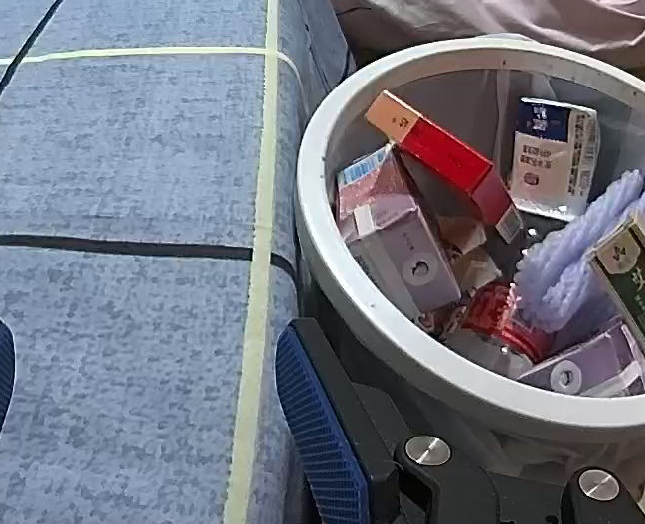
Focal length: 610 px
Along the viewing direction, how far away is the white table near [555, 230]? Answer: I can't answer that: there isn't a white table in the photo.
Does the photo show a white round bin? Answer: Yes.
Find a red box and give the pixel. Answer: [442, 145]
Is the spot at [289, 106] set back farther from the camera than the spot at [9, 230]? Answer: Yes.
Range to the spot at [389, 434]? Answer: 9.1 cm.
